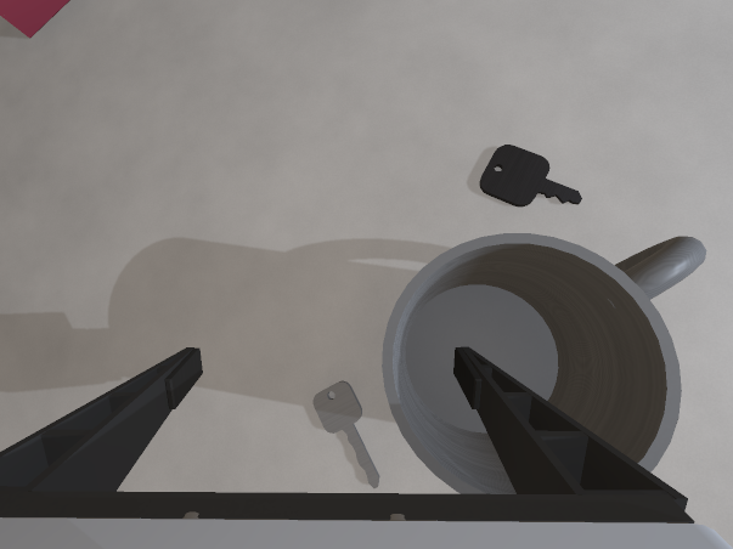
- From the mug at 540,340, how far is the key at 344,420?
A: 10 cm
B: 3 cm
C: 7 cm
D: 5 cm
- A
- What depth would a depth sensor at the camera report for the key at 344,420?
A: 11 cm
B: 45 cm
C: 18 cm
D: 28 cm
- C
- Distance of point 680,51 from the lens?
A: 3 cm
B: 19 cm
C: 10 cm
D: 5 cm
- B
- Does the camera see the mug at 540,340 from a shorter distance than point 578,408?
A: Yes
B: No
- B
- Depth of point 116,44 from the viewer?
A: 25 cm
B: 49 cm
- A
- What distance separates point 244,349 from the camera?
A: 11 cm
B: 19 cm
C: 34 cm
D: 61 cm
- B
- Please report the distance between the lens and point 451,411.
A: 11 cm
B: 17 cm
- B
